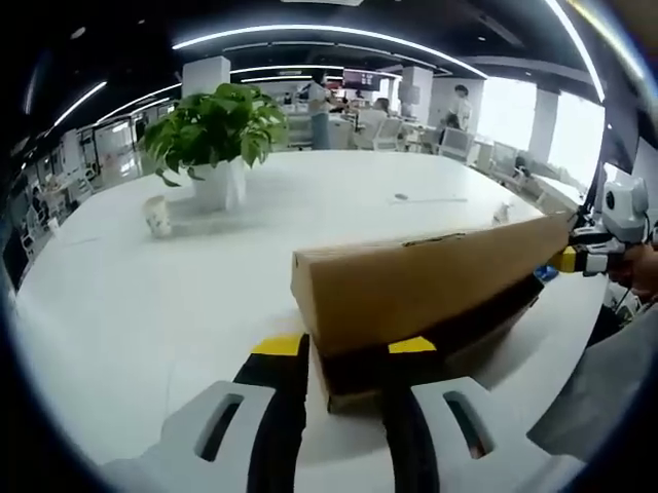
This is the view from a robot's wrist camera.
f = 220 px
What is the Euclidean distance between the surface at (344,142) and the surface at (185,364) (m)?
3.299
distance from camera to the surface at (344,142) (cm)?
305.7
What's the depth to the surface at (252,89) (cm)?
35.1
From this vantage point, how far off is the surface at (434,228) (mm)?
457
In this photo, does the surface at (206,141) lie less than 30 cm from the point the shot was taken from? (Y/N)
N
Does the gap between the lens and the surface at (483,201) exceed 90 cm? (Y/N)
N
